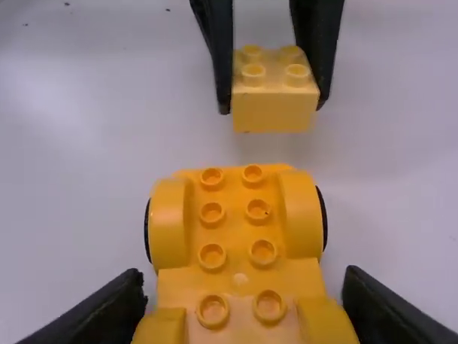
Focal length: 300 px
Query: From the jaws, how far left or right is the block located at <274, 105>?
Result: Right 12 mm.
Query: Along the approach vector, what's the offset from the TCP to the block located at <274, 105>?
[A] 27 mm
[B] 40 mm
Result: B
